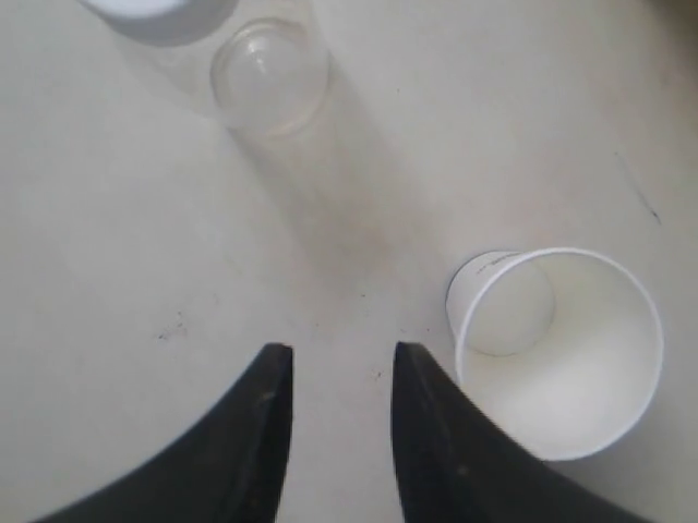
1. I'm wondering how far the spot at pixel 308,153 is from the spot at pixel 216,347. Report lengths in meters. Leave out the unit.
0.112
2. camera to the spot at pixel 308,153 distance pls
Report lengths in meters. Leave out the unit.
0.273
3. Report the depth value at the spot at pixel 529,106. Report lengths in meters. Leave out the unit.
0.266
4. Estimate how far the spot at pixel 207,231 lies from the spot at pixel 316,137 in the physical scene. Report lengths in meters. Leave out the unit.
0.074
5. Say the depth of the spot at pixel 316,137. Report lengths in meters. Leave out the unit.
0.272
6. How far apart, point to point, are the spot at pixel 311,314 and the spot at pixel 529,106 in meters? Leave out the unit.
0.151
